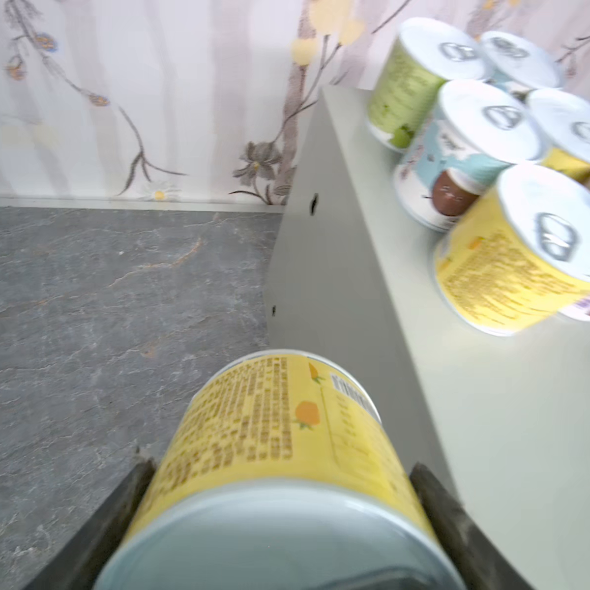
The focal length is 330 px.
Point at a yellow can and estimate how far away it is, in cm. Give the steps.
Pixel: (533, 249)
Edges: (487, 192), (558, 309)
Size in the image = √((558 − 487)² + (309 − 192)²) = 137 px
True size ≈ 6.9 cm
Distance = focal length × true size ÷ size in the image = 330 × 6.9 ÷ 137 = 16.6 cm
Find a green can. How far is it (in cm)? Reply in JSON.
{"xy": [434, 54], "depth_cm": 23.7}
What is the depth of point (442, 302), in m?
0.208
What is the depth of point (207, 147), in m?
0.600
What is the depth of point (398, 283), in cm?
20.9
